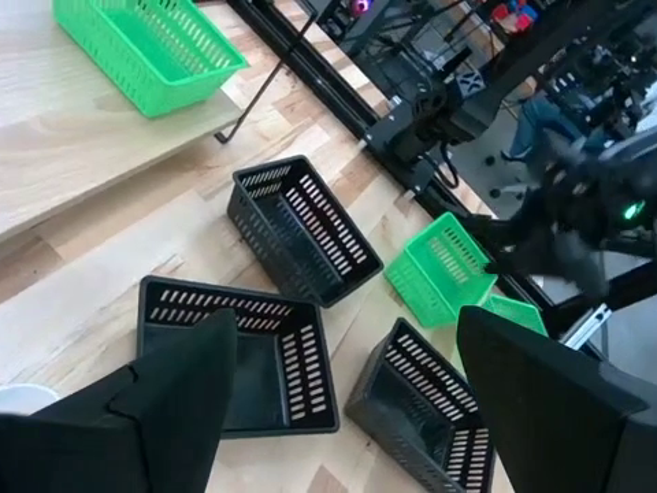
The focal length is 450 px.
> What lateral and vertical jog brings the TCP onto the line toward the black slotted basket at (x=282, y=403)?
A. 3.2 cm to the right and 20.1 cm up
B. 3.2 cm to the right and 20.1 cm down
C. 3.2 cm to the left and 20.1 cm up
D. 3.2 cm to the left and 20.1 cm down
D
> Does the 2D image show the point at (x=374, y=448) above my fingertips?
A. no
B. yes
A
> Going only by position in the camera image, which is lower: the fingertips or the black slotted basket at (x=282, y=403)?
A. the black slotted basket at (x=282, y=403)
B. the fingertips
A
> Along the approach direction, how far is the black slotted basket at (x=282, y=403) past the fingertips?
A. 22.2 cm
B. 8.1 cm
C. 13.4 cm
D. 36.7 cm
A
